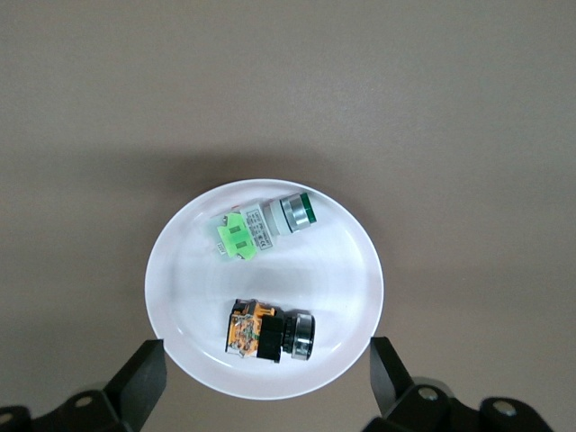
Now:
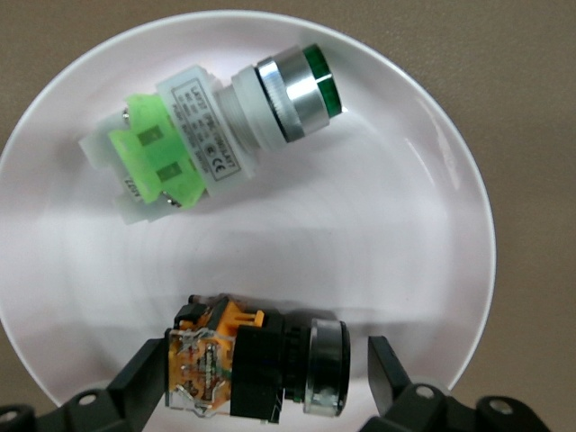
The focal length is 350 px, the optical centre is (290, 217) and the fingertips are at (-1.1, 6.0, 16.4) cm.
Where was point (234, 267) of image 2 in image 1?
[260, 285]
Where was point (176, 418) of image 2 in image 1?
[229, 358]
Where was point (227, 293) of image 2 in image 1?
[255, 299]
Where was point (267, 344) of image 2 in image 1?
[276, 324]
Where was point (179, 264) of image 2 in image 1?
[233, 282]
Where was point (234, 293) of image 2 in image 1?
[259, 299]
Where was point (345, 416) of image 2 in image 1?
[310, 360]
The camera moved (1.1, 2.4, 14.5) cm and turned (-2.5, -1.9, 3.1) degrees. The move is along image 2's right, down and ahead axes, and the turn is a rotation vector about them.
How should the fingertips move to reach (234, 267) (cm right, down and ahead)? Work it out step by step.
Same point in image 1: (260, 285)
Lens distortion: small
Without the rotation = (260, 285) rotated by (2.5, 1.9, -3.1) degrees = (275, 270)
Shift in x = 275 - 234 = 41 px
Pixels from centre = 275 - 290 = -15 px
Depth = (focal length * move right - pixels from centre * move ahead) / shift = (350 * 1.1 - (-15) * 14.5) / 41 = (385 - (-217.5)) / 41 = 602.5 / 41 = 14.7 cm
Right of the camera = (x - centre x) * depth / focal length = (234 - 290) * 14.7 / 350 = -2.4 cm
Down from the camera = (y - centre y) * depth / focal length = (267 - 217) * 14.7 / 350 = 2.1 cm
From the fingertips = (right, down, depth) - fingertips = (-2.4, 2.1, 14.7) - (-1.1, 6.0, 16.4) = (-1.3, -3.9, -1.7) cm
Between the fingers? no
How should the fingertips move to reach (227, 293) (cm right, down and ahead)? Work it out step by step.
Same point in image 1: (255, 299)
Lens distortion: small
Without the rotation = (255, 299) rotated by (2.5, 1.9, -3.1) degrees = (271, 284)
Shift in x = 271 - 227 = 44 px
Pixels from centre = 271 - 290 = -19 px
Depth = (focal length * move right - pixels from centre * move ahead) / shift = (350 * 1.1 - (-19) * 14.5) / 44 = (385 - (-275.5)) / 44 = 660.5 / 44 = 15.0 cm
Right of the camera = (x - centre x) * depth / focal length = (227 - 290) * 15.0 / 350 = -2.7 cm
Down from the camera = (y - centre y) * depth / focal length = (293 - 217) * 15.0 / 350 = 3.3 cm
From the fingertips = (right, down, depth) - fingertips = (-2.7, 3.3, 15.0) - (-1.1, 6.0, 16.4) = (-1.6, -2.7, -1.4) cm
Between the fingers? no
